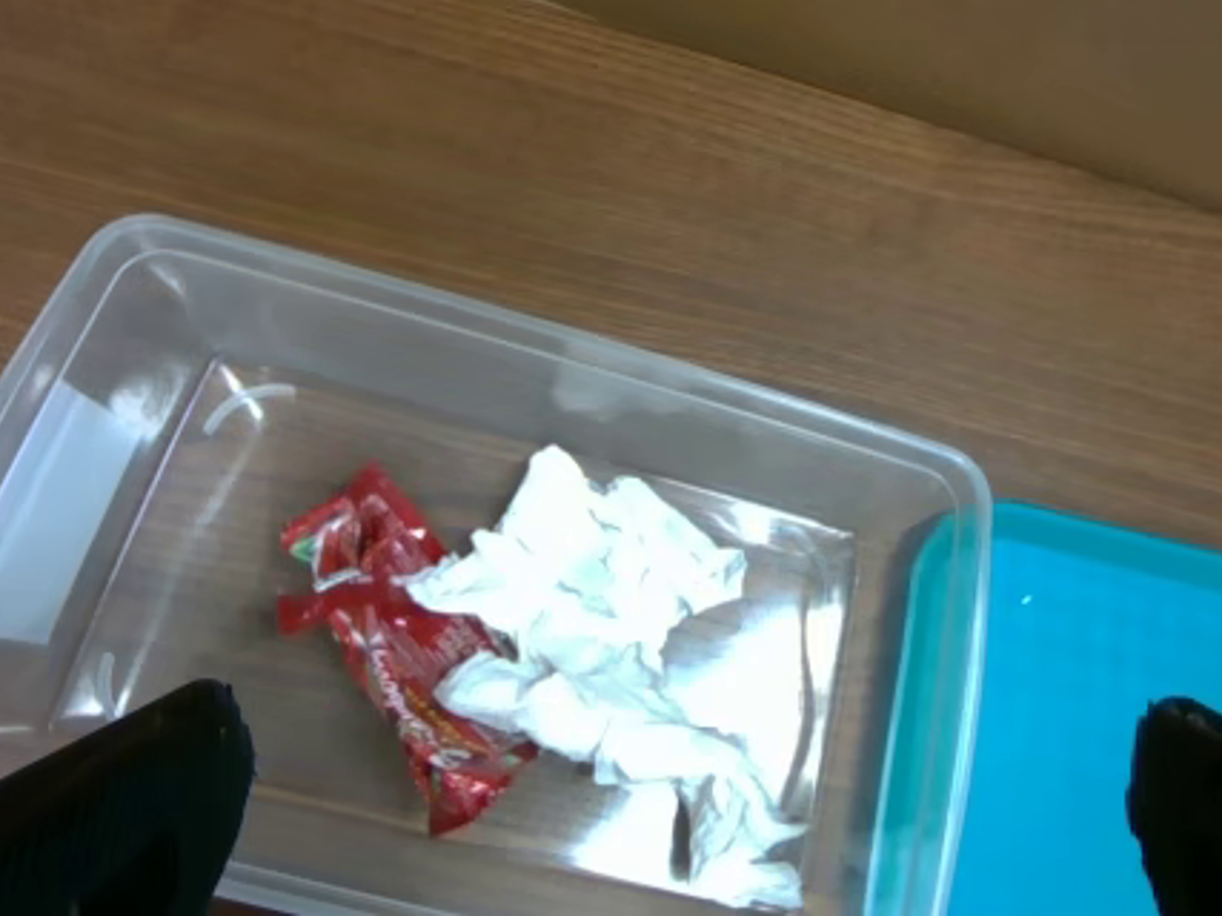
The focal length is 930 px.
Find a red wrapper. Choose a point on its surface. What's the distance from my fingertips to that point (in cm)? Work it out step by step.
Where the fingertips would meet: pixel (684, 733), depth ≈ 9.5 cm
Red wrapper: pixel (362, 542), depth ≈ 35.1 cm
Ahead = object depth − fingertip depth = 35.1 − 9.5 = 25.6 cm
Right of the fingertips ≈ -12.5 cm
Down from the fingertips ≈ 1.9 cm
Distance = √(ahead² + right² + down²) = √(25.6² + (-12.5)² + 1.9²) = 28.6 cm
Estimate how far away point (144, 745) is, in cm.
7.8
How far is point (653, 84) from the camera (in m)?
0.480
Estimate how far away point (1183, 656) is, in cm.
42.9
